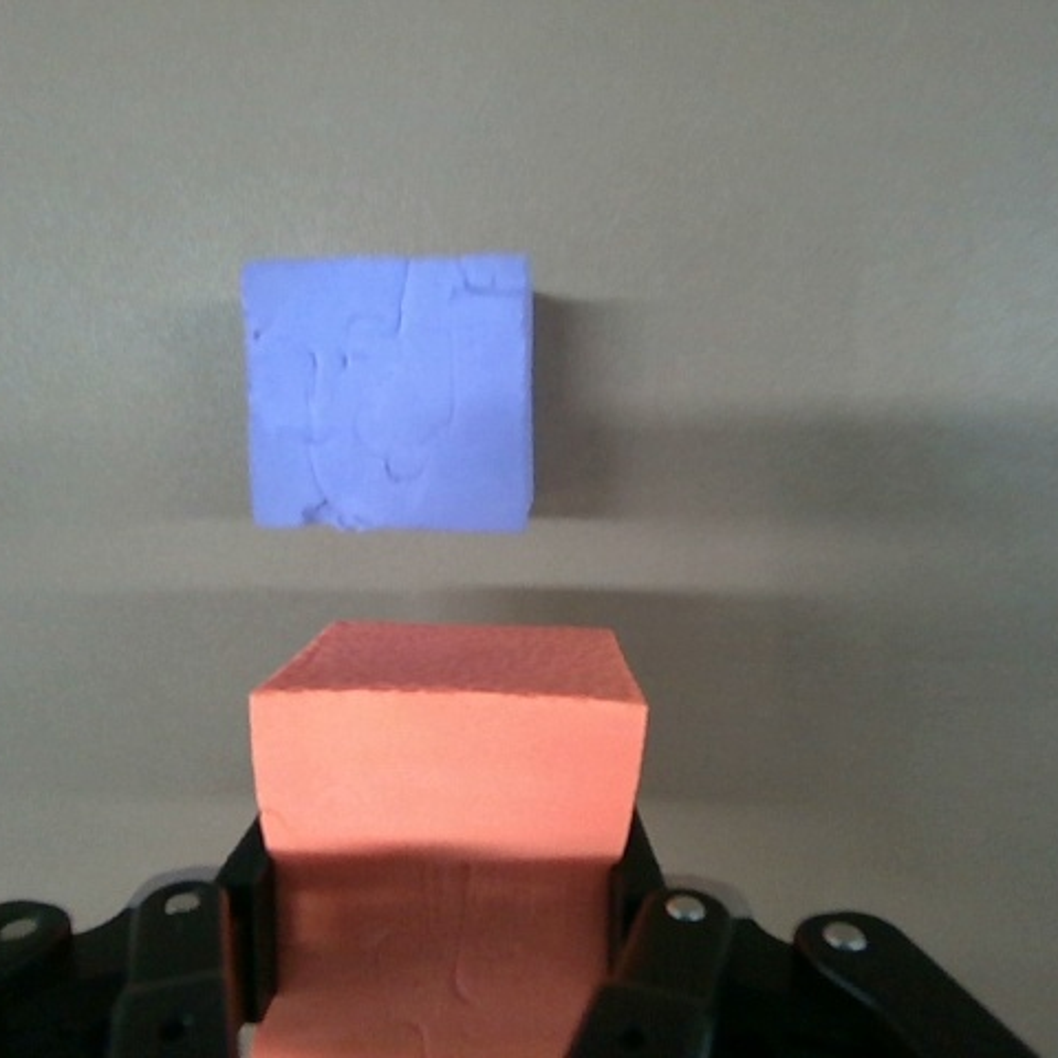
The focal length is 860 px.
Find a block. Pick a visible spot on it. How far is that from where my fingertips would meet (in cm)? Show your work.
Where the fingertips would meet: pixel (453, 861), depth ≈ 16.4 cm
Block: pixel (384, 362), depth ≈ 18.2 cm
Forward = object depth - fingertip depth = 18.2 - 16.4 = 1.8 cm
Right of the fingertips ≈ -1.6 cm
Down from the fingertips ≈ -10.0 cm
Distance = √(forward² + right² + down²) = √(1.8² + (-1.6)² + (-10.0)²) = 10.3 cm
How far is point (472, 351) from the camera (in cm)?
18.1
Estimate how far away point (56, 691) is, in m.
0.264
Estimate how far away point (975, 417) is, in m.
0.233
